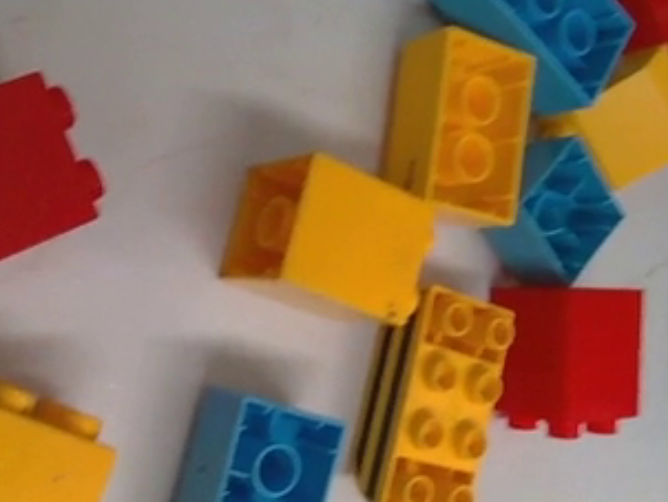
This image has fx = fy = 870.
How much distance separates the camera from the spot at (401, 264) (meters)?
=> 0.220 meters
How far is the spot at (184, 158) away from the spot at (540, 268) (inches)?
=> 4.5 inches
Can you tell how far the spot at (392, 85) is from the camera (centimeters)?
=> 26.0 centimeters
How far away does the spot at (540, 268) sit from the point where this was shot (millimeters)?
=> 270 millimeters
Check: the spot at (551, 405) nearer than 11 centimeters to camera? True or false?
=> false
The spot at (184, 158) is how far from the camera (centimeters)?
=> 22.2 centimeters
